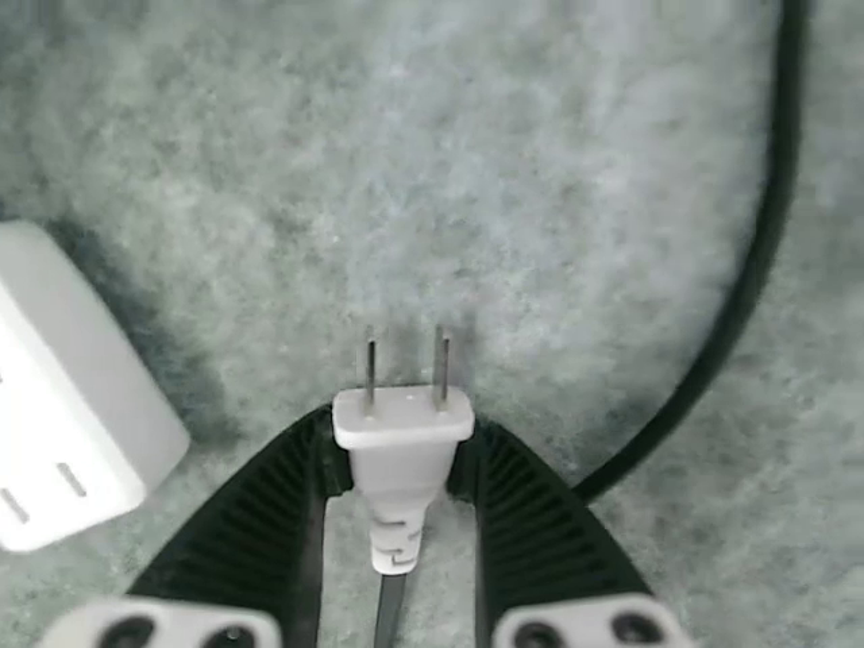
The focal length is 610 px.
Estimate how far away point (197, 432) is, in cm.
11.9
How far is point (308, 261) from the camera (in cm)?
10.5
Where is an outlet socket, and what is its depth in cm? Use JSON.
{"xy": [61, 404], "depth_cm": 9.4}
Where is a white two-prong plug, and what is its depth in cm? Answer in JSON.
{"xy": [400, 444], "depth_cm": 10.4}
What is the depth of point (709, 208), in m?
0.100
